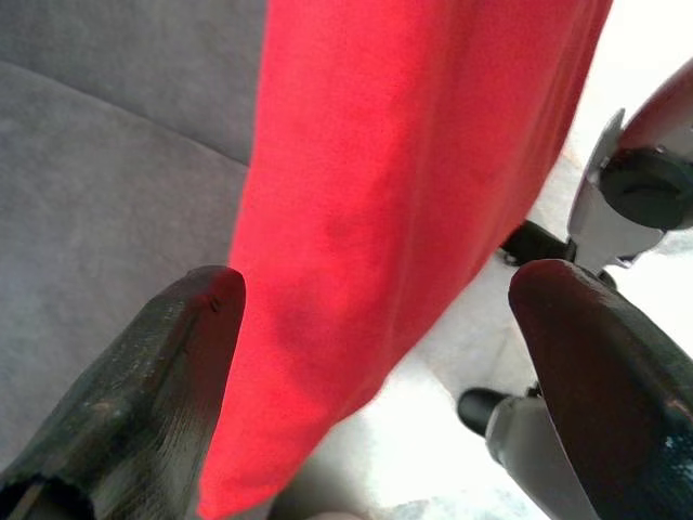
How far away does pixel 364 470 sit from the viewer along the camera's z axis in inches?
25.47

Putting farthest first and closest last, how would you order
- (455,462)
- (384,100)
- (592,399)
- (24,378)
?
(455,462)
(24,378)
(384,100)
(592,399)

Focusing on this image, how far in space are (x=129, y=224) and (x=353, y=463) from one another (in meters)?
0.500

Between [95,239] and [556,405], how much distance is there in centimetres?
32.1

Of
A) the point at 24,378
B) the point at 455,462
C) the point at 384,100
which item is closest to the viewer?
the point at 384,100

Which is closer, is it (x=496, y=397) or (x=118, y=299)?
(x=118, y=299)

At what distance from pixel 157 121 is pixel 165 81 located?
0.032 metres

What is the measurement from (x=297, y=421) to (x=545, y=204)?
641mm

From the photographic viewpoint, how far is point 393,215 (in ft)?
0.372

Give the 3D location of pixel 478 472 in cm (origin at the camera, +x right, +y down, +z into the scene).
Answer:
(18.3, 30.5, 62.1)

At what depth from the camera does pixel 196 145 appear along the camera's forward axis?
1.104 ft

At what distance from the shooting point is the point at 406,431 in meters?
0.649

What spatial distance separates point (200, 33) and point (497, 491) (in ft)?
2.158

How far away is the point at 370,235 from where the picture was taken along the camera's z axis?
4.46 inches

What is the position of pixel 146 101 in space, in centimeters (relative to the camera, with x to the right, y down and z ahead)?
(-16.1, -12.4, 34.4)

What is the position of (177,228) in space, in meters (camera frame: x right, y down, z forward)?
(-0.124, -0.022, 0.313)

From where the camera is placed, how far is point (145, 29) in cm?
34.9

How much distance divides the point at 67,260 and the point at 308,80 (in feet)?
0.933

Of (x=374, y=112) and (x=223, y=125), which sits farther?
(x=223, y=125)

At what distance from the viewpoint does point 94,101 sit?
0.354 m

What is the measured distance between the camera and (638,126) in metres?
0.341

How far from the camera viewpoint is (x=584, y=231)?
0.484m

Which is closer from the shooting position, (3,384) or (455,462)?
(3,384)
